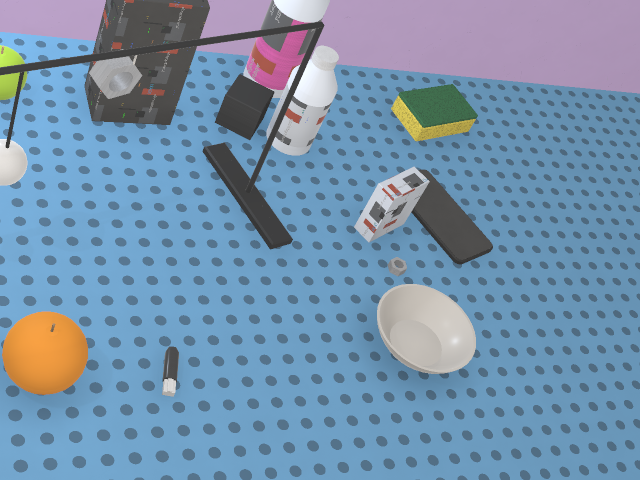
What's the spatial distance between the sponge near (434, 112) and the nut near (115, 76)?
0.57 metres
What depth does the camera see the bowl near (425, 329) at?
1.25 metres
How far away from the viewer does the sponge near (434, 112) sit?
1.47 metres
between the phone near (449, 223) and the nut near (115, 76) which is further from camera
the phone
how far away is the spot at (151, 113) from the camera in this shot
1.30 metres
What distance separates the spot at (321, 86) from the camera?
1.29 metres
